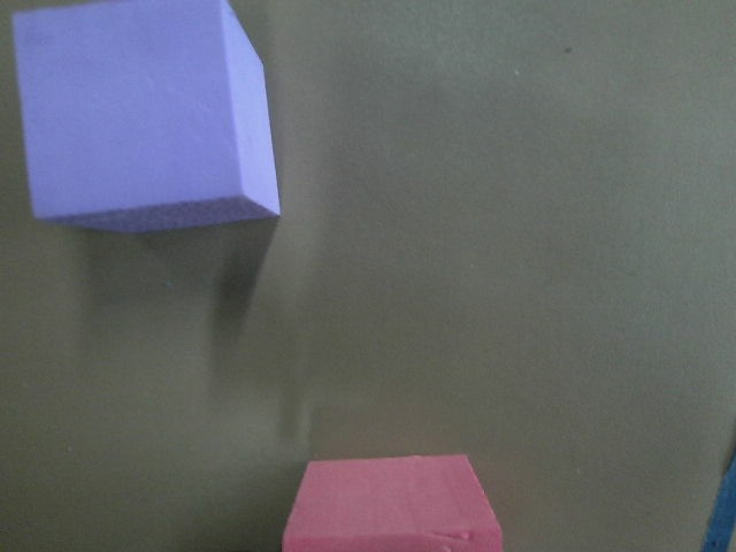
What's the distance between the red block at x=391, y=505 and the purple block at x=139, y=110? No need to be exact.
14 cm

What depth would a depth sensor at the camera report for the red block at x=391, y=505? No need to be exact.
17 cm

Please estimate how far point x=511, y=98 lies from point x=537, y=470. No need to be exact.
15 cm

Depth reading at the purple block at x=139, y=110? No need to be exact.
15 cm

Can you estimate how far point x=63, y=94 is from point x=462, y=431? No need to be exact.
18 cm

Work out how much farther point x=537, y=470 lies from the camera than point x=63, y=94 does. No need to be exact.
6 cm

